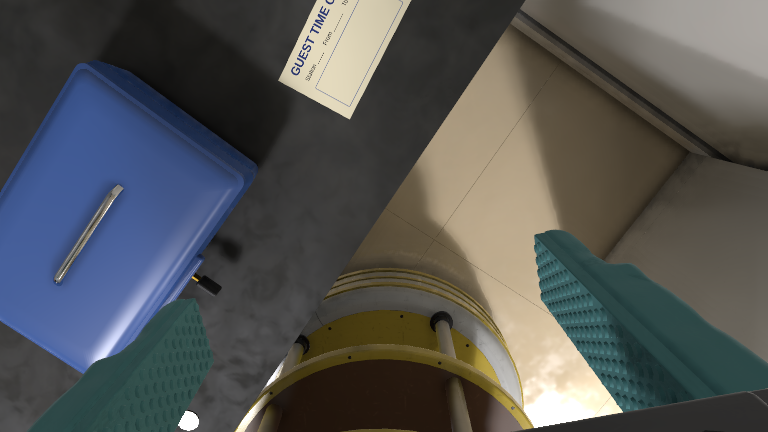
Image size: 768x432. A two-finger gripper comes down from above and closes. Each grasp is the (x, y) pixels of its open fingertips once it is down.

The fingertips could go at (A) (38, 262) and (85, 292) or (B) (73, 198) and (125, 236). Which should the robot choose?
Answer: B

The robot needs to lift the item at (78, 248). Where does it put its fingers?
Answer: [[72, 226], [102, 247]]

